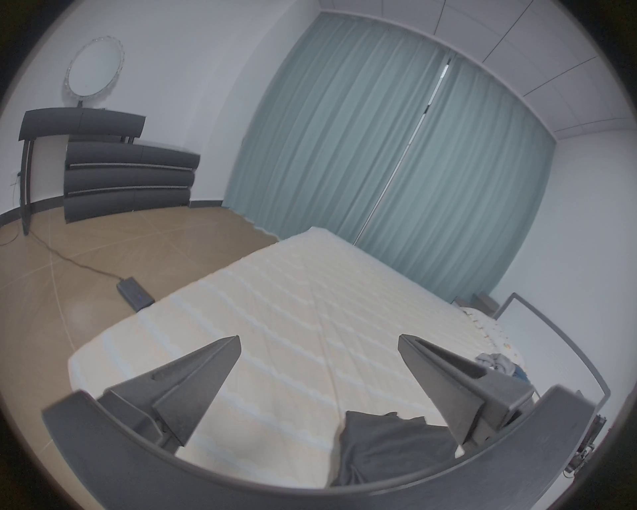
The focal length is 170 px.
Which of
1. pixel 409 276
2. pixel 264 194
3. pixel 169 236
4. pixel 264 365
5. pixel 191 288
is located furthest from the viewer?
pixel 264 194

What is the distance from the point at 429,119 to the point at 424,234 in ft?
3.654

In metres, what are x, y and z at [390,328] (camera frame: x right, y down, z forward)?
(0.257, 0.255, 0.546)

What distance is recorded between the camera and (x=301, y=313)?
423mm

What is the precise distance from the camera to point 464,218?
4.312 feet

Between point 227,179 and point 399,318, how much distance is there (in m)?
2.154

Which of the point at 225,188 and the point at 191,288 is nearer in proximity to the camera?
the point at 191,288

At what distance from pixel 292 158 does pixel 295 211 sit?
549mm

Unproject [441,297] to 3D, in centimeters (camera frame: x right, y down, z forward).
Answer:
(134.3, 45.5, 158.0)

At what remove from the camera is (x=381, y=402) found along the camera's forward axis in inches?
10.89

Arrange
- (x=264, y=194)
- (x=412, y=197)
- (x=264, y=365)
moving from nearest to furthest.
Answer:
(x=264, y=365) → (x=412, y=197) → (x=264, y=194)

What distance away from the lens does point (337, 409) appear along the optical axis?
23.6cm

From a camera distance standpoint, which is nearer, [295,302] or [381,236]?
[295,302]

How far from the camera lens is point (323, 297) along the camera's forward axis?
0.534 m

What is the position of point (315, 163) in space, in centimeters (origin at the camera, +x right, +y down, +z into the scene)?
(-1.7, -89.4, 154.3)

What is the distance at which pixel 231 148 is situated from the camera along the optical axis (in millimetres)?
1578

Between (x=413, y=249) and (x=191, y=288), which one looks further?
(x=413, y=249)

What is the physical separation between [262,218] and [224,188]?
2.086 feet

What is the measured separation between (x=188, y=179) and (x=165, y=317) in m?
1.731

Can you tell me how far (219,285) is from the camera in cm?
36.4

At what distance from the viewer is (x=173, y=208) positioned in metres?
1.375

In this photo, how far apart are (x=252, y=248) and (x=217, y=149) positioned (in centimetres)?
113.1

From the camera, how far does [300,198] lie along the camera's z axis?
1.681 meters
